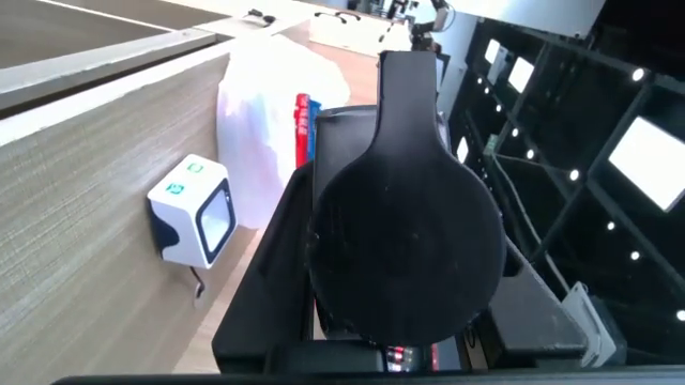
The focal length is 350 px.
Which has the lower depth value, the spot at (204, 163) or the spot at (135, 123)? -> spot at (135, 123)
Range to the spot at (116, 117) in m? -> 0.310
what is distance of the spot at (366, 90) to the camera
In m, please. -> 0.991
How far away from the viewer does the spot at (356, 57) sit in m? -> 0.956
